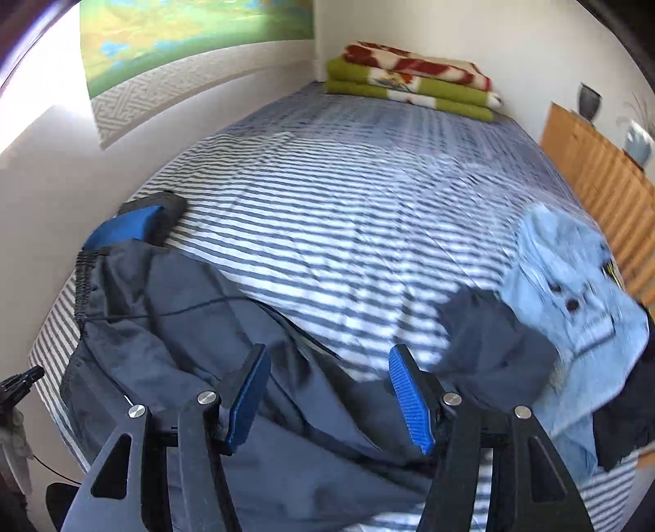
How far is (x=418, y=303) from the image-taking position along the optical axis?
315 millimetres

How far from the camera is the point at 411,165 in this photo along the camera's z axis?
1.750 ft

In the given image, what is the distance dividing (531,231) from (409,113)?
2.603 feet

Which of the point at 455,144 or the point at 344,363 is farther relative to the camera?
the point at 455,144

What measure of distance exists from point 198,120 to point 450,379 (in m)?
0.97

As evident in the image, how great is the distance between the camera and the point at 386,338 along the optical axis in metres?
0.29

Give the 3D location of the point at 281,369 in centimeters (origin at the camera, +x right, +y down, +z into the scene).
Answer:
(-4.6, 8.8, 23.8)

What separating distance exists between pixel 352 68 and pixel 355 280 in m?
1.16

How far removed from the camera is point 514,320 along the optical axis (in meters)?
0.23

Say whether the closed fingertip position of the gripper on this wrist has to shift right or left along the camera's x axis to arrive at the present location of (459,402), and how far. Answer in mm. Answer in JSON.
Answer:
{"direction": "right", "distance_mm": 43}

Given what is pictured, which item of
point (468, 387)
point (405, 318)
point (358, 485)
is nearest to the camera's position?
point (358, 485)

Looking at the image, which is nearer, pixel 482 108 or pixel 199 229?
pixel 199 229

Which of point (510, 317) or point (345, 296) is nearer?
point (510, 317)

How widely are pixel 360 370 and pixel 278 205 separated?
1.072 feet

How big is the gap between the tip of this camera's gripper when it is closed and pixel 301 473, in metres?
0.14

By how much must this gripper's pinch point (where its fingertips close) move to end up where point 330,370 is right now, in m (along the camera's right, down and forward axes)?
(0.002, 0.053, 0.116)

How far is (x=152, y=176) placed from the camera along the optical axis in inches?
22.84

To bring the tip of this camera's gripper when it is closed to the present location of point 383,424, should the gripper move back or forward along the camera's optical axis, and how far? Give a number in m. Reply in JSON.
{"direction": "forward", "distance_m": 0.073}

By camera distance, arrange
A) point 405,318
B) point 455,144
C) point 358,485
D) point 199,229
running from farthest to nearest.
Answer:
1. point 455,144
2. point 199,229
3. point 405,318
4. point 358,485

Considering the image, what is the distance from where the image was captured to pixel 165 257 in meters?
0.33

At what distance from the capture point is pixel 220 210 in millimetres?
449

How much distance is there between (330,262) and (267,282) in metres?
0.09

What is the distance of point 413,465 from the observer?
0.586 ft

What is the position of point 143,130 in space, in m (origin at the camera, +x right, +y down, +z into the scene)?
(-0.531, -0.436, 0.479)

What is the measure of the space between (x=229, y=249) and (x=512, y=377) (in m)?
0.43

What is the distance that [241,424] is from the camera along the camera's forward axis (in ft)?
0.22

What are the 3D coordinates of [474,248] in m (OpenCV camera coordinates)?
(0.242, -0.056, 0.363)
